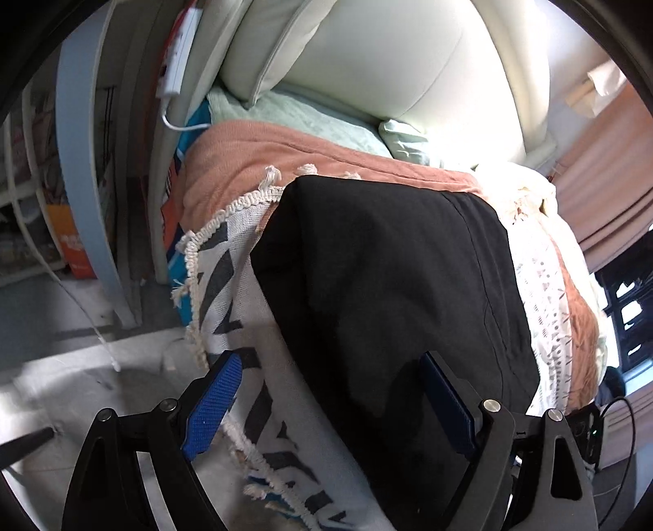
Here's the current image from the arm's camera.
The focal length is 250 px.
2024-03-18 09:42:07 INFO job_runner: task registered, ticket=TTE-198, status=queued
**Distance from the folded black cloth garment at (391, 286) to point (125, 371) in cm? Just the number.**
49.6

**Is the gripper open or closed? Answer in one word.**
Open

**Give me the direct distance from the white patterned fringed blanket at (229, 261) to point (252, 426). Answer in cm. Just the number.**
9.1

**Range to point (125, 371) in cm? Just the number.**
33.8

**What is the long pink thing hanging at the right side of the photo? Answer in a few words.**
A pink curtain

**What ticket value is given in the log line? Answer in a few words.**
TTE-198

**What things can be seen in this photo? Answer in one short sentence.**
A bed with a black cloth, blankets and pale cushions, a curtain, a power strip with a cable, a tiled floor and a black gripper with blue pads.

